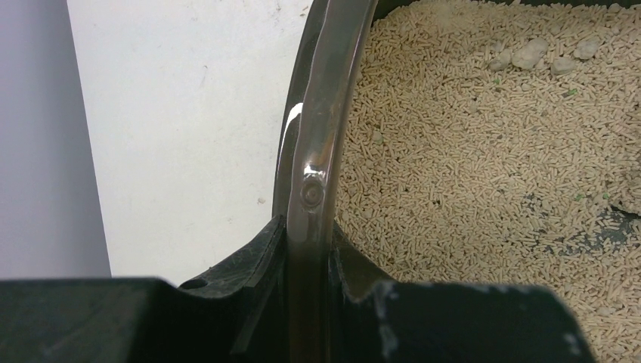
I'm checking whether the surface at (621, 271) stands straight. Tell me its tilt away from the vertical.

86 degrees

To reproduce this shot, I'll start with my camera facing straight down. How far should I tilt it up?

22 degrees

